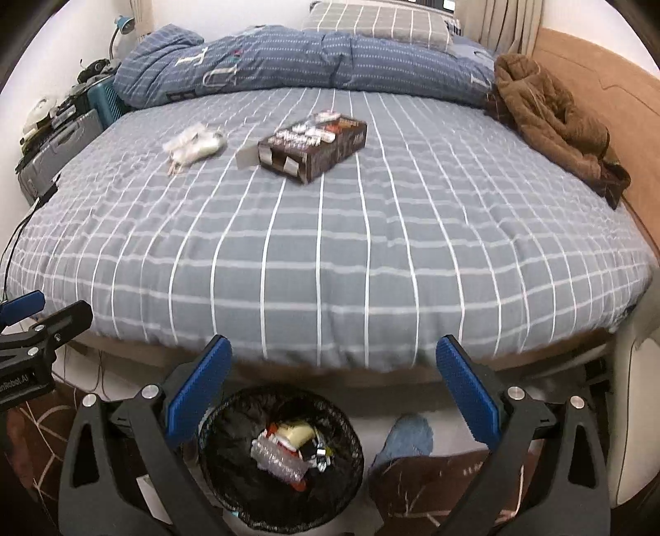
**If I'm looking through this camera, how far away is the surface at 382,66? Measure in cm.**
About 63.4cm

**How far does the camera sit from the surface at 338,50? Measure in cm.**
About 60.3cm

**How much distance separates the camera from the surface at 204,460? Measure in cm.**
About 30.1cm

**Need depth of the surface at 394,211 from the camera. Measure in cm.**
About 28.7cm

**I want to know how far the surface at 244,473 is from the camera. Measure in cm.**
About 38.2cm

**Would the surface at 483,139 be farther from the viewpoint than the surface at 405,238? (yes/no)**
Yes

